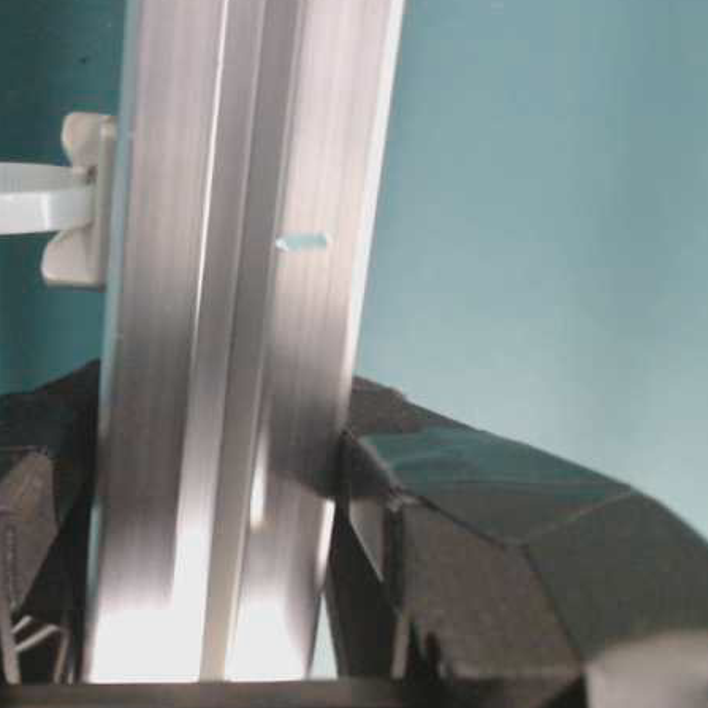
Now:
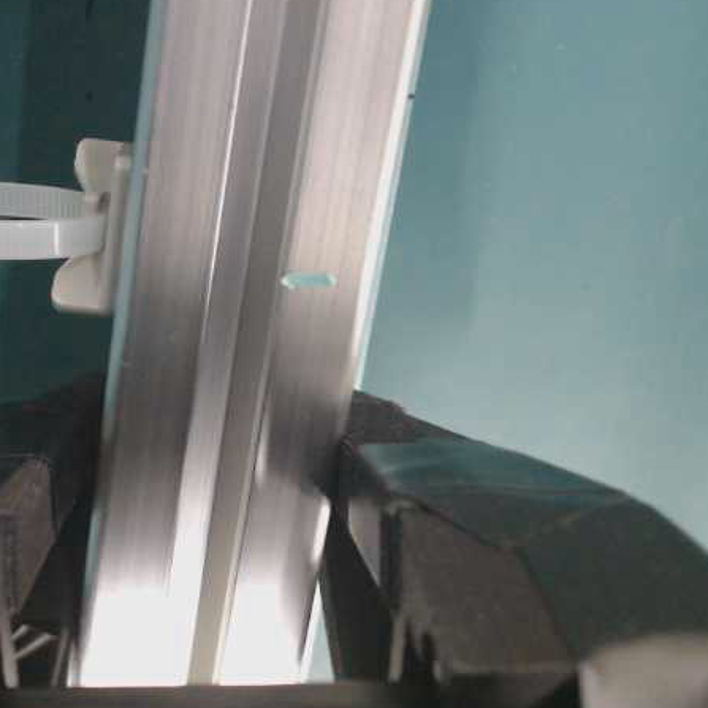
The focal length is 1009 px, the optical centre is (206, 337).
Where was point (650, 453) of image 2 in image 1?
[606, 343]
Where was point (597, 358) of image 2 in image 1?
[556, 258]
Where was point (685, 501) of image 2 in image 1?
[639, 385]
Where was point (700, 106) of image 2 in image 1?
[639, 30]
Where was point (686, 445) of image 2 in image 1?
[638, 335]
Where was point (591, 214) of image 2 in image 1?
[546, 129]
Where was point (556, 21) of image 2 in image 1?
out of view
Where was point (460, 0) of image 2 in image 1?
out of view
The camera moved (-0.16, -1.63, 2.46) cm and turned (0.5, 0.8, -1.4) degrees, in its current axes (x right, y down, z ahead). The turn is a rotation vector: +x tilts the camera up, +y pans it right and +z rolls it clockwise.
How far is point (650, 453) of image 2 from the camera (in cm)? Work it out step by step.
In image 1: (606, 343)
Lens distortion: small
Without the rotation = (606, 343) rotated by (-0.5, -0.8, 1.4) degrees = (589, 361)
Shift in y = 361 - 453 = -92 px
Pixels from centre = 361 - 337 = 24 px
Depth = (focal length · move down - pixels from centre · move ahead) / shift = (1009 · (-1.63) - 24 · 2.46) / (-92) = (-1644.67 - 59.04) / (-92) = -1703.71 / (-92) = 18.5 cm
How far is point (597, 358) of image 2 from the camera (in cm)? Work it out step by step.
In image 1: (556, 258)
Lens distortion: small
Without the rotation = (556, 258) rotated by (-0.5, -0.8, 1.4) degrees = (542, 276)
Shift in y = 276 - 358 = -82 px
Pixels from centre = 276 - 337 = -61 px
Depth = (focal length · move down - pixels from centre · move ahead) / shift = (1009 · (-1.63) - (-61) · 2.46) / (-82) = (-1644.67 - (-150.06)) / (-82) = -1494.61 / (-82) = 18.2 cm
